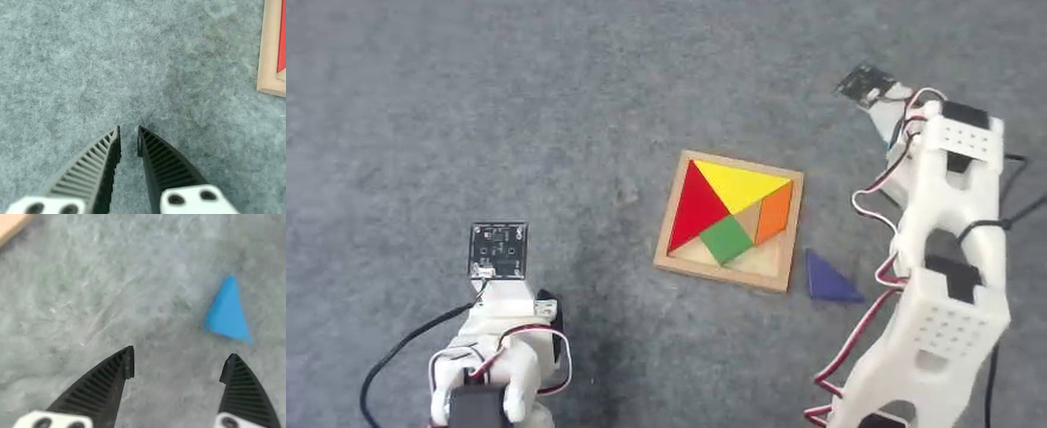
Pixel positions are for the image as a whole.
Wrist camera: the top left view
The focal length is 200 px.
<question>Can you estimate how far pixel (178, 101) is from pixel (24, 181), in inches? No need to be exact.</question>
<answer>5 inches</answer>
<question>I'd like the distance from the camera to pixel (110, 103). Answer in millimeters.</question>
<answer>148 millimeters</answer>
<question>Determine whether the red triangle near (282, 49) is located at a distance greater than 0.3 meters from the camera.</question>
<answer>No</answer>
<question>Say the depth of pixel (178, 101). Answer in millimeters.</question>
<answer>148 millimeters</answer>
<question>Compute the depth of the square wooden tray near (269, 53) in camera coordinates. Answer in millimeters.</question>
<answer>144 millimeters</answer>
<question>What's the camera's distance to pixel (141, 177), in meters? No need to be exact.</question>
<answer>0.14 meters</answer>
